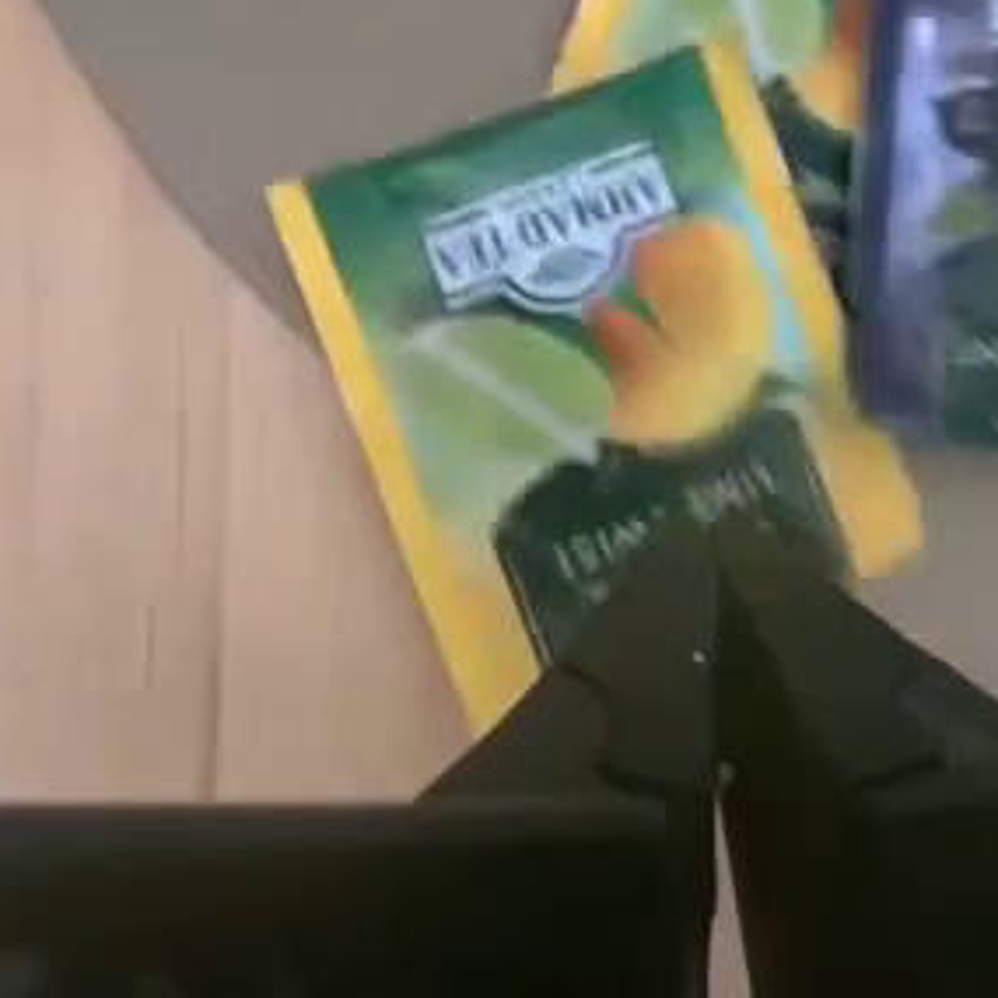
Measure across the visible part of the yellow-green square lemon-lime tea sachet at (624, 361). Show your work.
Physical size ~ 6.4 cm
Edge pixels: (370, 461), (826, 283)
Size in pixels = sqrt((826 - 370)**2 + (461 - 283)**2) = 490 px
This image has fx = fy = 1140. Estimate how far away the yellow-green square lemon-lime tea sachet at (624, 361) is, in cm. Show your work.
Depth = focal length * physical size / size in pixels = 1140 * 6.4 / 490 = 14.9 cm
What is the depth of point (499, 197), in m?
0.148
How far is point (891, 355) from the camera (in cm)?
15.1
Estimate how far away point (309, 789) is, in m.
0.144
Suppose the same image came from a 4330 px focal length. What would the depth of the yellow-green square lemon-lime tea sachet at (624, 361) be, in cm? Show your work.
Depth = focal length * physical size / size in pixels = 4330 * 6.4 / 490 = 56.6 cm
